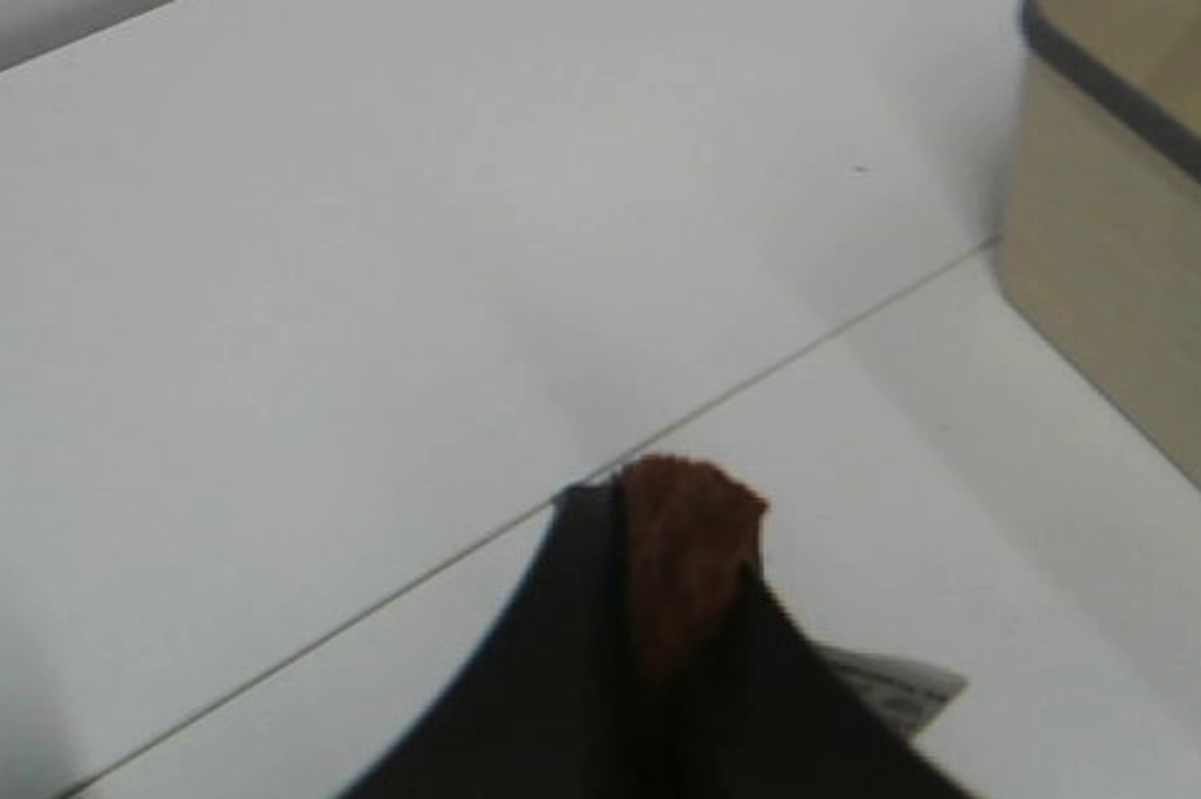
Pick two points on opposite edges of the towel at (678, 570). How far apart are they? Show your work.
Real size: about 1.1 cm
Edge pixels: (625, 575), (761, 564)
Size in pixels = sqrt((761 - 625)^2 + (575 - 564)^2) = 136 px
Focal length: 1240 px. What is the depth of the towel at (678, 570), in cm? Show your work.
Depth = focal length * real size / size in pixels = 1240 * 1.1 / 136 = 10.0 cm
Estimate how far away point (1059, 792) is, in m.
0.55
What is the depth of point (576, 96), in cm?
88.5
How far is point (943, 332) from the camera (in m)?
0.72
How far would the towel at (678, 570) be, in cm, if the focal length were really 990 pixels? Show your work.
Depth = focal length * real size / size in pixels = 990 * 1.1 / 136 = 8.0 cm
